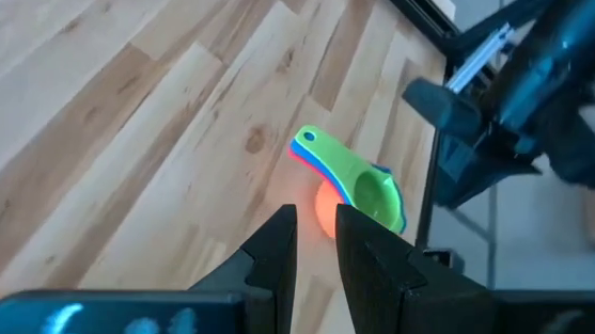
How much further away from here is point (x=415, y=18) than point (x=479, y=137)?
35.2cm
Given point (x=206, y=102) and point (x=159, y=254), return the one closer to the camera.
point (x=159, y=254)
From this vantage point, how far off is point (x=57, y=28)?
28.4cm
Which would the camera see as farther away: point (x=81, y=133) or point (x=220, y=35)?
point (x=220, y=35)
How much is the distance from point (x=220, y=35) to point (x=479, y=137)?
27.9cm
